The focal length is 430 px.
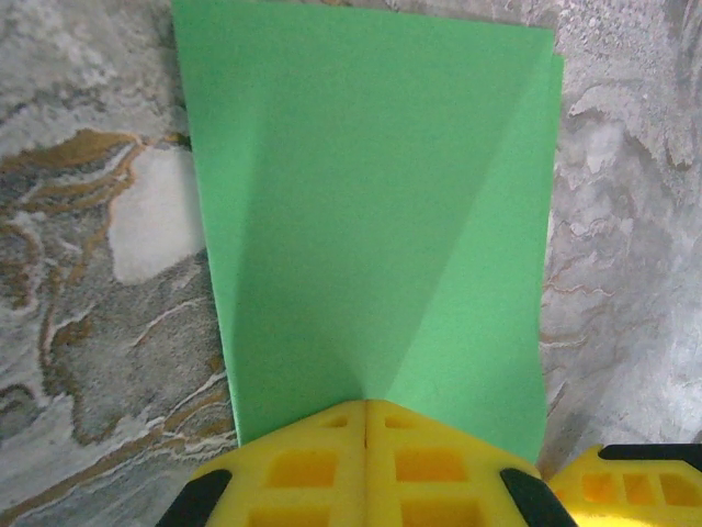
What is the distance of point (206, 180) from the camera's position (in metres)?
0.06

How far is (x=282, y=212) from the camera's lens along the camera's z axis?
70 mm

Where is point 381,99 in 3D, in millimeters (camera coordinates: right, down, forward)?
(4, -29, 76)

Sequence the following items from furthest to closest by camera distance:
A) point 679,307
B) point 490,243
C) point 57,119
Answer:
1. point 679,307
2. point 490,243
3. point 57,119

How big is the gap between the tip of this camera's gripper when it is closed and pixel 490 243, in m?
0.05

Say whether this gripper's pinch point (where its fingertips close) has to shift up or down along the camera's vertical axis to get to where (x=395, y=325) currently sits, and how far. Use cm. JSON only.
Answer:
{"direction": "up", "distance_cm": 2.2}

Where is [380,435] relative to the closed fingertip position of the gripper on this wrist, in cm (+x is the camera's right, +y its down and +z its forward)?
(0.3, -0.6, -1.9)

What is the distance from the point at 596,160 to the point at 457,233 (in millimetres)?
70

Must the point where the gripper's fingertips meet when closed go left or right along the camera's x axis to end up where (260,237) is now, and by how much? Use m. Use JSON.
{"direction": "left", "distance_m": 0.017}

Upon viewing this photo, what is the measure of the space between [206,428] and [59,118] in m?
0.05

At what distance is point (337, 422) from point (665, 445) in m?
0.14

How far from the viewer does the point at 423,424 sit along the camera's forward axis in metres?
0.08

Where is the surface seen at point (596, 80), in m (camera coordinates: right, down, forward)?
(0.070, -0.054, 0.125)

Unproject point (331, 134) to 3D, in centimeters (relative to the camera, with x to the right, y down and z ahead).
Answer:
(-0.4, -2.2, 7.2)

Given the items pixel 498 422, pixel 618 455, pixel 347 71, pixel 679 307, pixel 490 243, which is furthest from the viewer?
pixel 679 307

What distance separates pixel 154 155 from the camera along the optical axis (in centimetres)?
5.7

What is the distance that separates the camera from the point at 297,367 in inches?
3.13

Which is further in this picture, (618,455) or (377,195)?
(618,455)

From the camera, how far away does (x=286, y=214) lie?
7.0 cm

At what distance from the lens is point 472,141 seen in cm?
9.4

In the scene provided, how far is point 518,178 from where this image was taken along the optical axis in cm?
10.9

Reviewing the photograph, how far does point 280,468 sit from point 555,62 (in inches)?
4.47

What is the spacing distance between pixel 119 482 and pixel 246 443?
20 mm

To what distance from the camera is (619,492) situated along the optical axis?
14.5 centimetres

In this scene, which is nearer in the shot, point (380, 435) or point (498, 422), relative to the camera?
point (380, 435)

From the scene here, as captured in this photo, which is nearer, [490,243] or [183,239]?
[183,239]

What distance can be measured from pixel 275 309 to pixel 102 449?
0.03 meters
